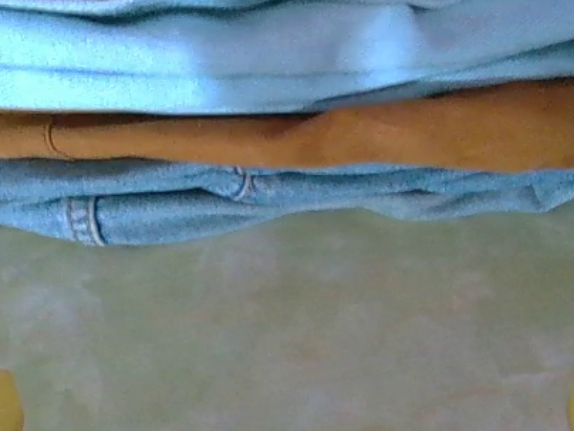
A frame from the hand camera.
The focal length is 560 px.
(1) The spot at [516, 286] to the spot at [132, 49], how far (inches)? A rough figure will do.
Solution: 6 inches
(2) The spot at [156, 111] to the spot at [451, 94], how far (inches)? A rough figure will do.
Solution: 4 inches
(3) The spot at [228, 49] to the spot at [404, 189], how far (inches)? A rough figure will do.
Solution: 4 inches
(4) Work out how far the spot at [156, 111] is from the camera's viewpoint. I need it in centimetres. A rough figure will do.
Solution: 18 centimetres
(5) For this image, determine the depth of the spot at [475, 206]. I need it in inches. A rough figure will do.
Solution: 9 inches
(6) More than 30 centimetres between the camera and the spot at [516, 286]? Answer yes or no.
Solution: No
